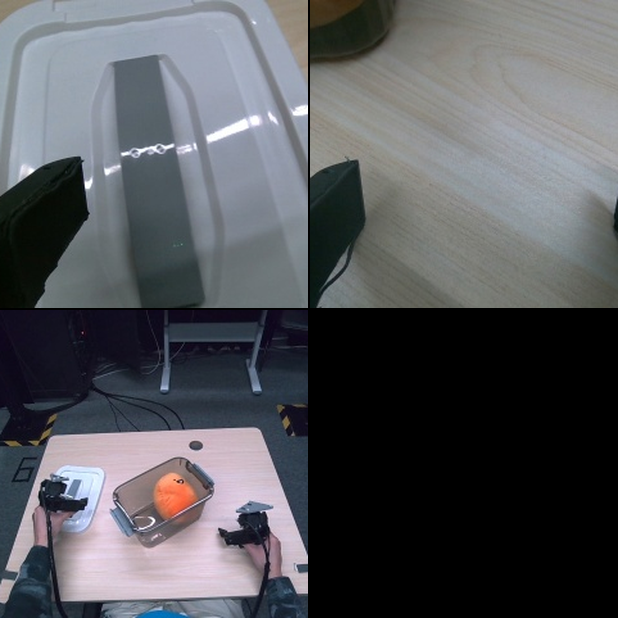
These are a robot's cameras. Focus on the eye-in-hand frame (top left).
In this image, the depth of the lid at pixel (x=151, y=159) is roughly 0.12 m.
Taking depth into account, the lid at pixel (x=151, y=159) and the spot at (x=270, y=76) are 0.09 m apart.
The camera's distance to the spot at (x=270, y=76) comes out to 0.15 m.
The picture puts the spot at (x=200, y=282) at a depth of 0.11 m.
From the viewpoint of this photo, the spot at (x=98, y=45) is 0.17 m away.
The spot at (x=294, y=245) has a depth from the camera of 0.12 m.
